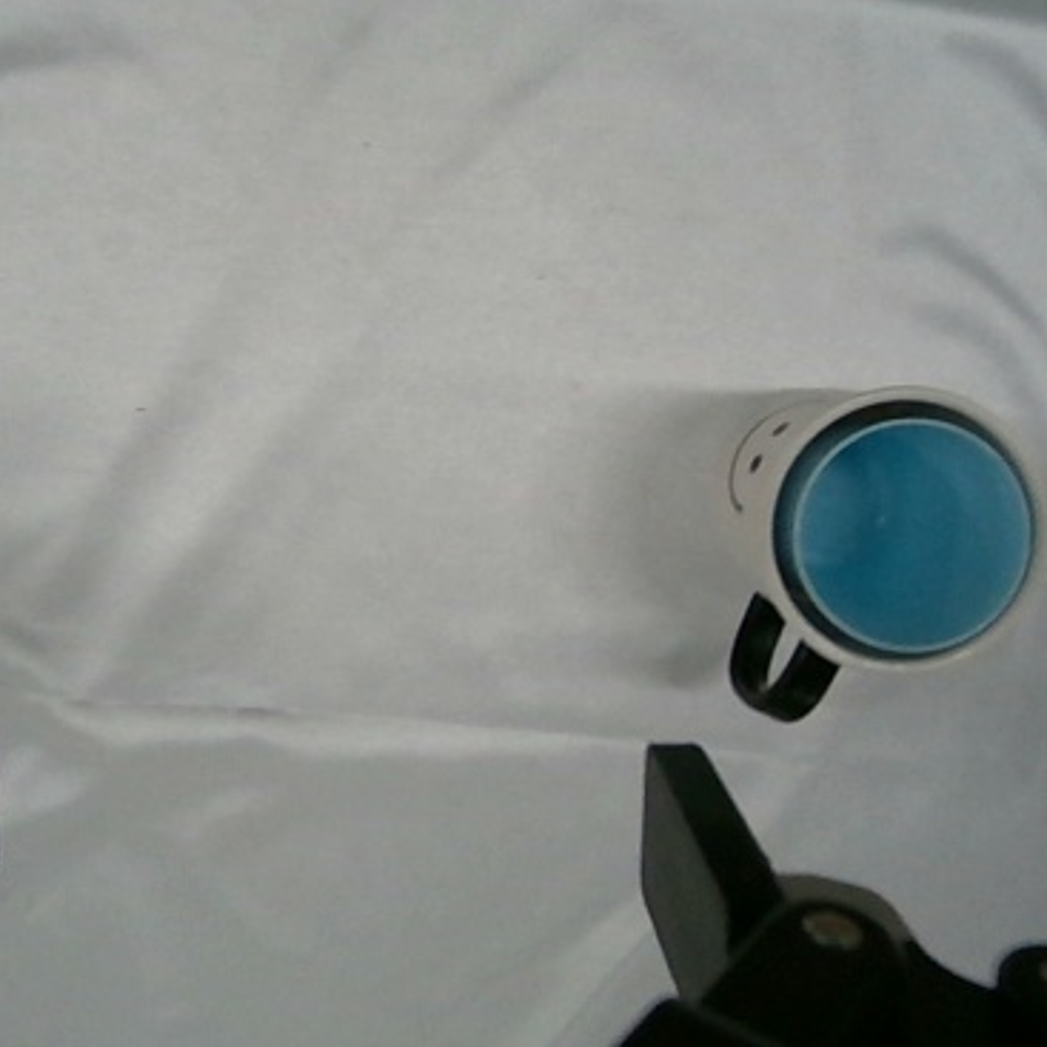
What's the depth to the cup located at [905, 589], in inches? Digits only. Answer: 14.4
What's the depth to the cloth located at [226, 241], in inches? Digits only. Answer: 17.7
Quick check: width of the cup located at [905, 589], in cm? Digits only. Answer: 8.9
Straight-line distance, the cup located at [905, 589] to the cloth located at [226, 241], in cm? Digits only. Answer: 28.1
